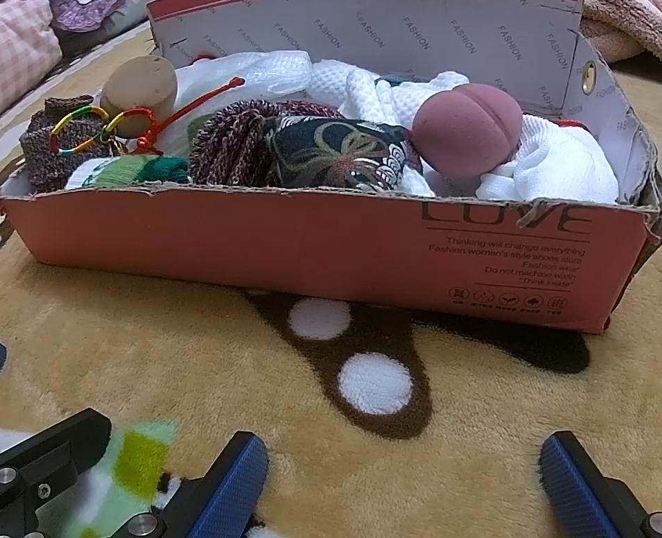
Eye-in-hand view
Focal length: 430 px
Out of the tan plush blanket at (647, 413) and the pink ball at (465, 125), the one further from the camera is the pink ball.
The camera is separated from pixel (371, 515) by 95 millimetres.
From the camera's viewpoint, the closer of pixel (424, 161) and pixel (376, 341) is pixel (376, 341).
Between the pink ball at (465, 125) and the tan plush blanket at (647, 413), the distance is 117 millimetres.
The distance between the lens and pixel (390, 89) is 178 millimetres.
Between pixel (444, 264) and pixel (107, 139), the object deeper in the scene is pixel (107, 139).
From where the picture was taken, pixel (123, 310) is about 161 millimetres away.
